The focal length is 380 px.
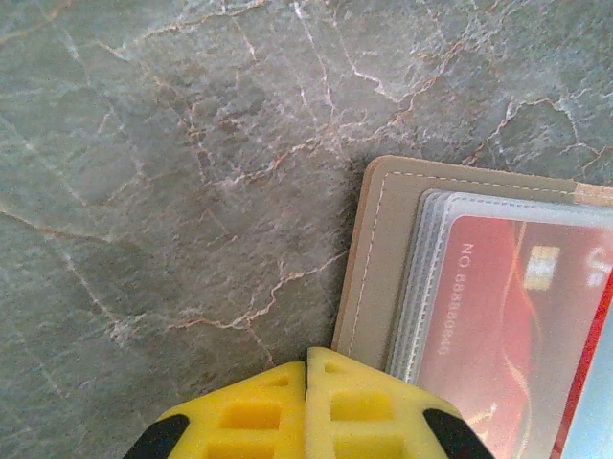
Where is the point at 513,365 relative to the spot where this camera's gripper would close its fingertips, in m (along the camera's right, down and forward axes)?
(0.053, 0.000, 0.002)

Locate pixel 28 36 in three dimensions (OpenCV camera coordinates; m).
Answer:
(-0.047, -0.034, 0.065)

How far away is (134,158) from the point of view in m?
0.073

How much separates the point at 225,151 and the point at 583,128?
0.307 ft

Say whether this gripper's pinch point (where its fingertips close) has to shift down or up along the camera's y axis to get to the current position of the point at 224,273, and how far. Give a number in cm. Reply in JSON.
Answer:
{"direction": "up", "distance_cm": 2.5}

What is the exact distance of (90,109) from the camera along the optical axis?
70mm

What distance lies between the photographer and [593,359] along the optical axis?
0.103 meters

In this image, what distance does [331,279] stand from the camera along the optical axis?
9.0cm

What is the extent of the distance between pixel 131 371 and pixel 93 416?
0.013m

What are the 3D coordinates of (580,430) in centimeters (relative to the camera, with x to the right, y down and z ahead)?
(8.3, 6.0, 11.1)

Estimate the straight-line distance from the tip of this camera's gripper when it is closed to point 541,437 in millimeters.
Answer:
72

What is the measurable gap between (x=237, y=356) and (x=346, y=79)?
6.7cm

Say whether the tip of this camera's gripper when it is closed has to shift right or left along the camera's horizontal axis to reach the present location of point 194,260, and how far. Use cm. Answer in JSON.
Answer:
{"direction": "left", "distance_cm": 2.4}

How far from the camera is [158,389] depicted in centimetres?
8.5

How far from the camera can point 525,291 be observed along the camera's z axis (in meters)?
0.090

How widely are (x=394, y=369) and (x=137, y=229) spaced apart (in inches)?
2.60

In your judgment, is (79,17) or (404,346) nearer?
(79,17)

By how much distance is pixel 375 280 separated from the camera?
0.085 metres

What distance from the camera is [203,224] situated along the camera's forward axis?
80 mm

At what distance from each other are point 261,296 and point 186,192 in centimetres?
2.9

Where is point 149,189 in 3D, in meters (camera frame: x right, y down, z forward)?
(-0.030, -0.008, 0.075)

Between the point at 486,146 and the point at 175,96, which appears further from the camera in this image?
the point at 486,146

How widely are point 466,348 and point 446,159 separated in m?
0.046

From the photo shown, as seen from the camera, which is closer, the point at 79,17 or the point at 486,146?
the point at 79,17

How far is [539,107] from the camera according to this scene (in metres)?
0.094
